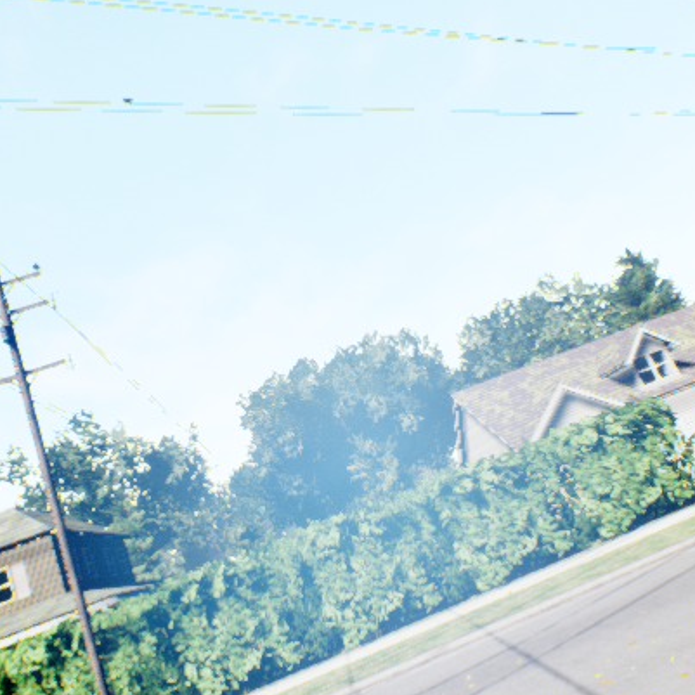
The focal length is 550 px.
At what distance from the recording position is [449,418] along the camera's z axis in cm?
7872

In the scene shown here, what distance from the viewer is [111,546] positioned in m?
31.8

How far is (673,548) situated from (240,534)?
45191 mm

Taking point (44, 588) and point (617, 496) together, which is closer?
point (617, 496)

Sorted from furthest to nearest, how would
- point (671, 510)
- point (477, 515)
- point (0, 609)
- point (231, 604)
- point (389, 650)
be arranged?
point (0, 609)
point (671, 510)
point (477, 515)
point (231, 604)
point (389, 650)

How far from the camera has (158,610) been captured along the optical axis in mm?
13297

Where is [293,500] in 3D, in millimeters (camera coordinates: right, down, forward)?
(-5999, 17468, 60357)

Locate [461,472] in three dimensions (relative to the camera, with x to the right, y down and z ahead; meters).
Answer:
(3.01, 3.39, 14.31)

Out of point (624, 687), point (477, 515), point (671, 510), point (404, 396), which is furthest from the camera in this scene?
point (404, 396)

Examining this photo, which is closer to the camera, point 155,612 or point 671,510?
point 155,612

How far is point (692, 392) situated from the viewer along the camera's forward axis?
26.4 meters

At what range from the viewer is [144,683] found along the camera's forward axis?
39.5 ft

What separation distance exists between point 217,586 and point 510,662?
767cm

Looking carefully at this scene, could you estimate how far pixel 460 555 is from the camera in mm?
13810

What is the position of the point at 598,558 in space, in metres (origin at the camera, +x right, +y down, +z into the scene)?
(5.75, 4.92, 12.24)

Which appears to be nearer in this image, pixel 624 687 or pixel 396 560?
pixel 624 687

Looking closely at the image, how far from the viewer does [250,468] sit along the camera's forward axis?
67351 mm

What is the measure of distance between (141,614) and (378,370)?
6165cm

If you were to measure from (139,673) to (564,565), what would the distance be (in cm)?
1059

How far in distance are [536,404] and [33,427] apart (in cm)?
2181

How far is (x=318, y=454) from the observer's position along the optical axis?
207 ft

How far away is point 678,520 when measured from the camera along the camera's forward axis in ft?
42.9

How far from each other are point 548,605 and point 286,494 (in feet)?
167
